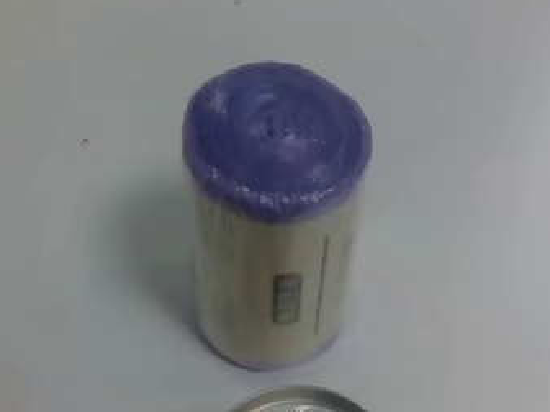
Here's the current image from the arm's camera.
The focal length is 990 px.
Query: quick q: the point at [338, 53] under 30 in from the cam?
Result: Yes
Query: From this vantage point, how far off is the point at [401, 404] (inches)? Just the number.
Result: 14.7
Query: Farther one, the point at [153, 17] or the point at [184, 267]?
Result: point at [153, 17]
